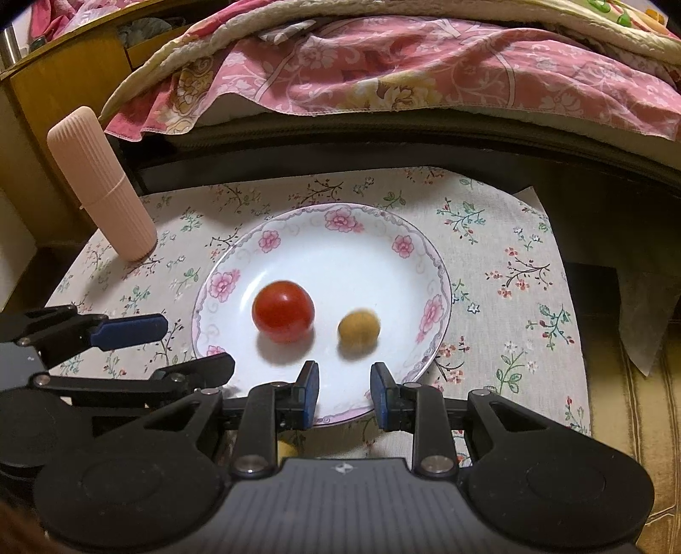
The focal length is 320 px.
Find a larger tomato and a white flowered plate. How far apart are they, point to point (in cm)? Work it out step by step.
Larger tomato: pixel (282, 310), depth ≈ 20.2 cm
White flowered plate: pixel (353, 256), depth ≈ 26.0 cm
Offset in the image plane ≈ 6.3 cm
Depth offset = 26.0 − 20.2 = 5.8 cm
Distance = √(offset in the image plane² + depth offset²) = √(6.3² + 5.8²) = 8.6 cm
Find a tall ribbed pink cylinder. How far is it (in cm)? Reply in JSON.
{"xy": [88, 158], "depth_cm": 20.8}
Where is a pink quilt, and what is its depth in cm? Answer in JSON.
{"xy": [391, 62], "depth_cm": 23.3}
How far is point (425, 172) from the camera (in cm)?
29.6
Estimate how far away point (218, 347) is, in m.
0.214
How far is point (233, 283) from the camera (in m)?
0.251
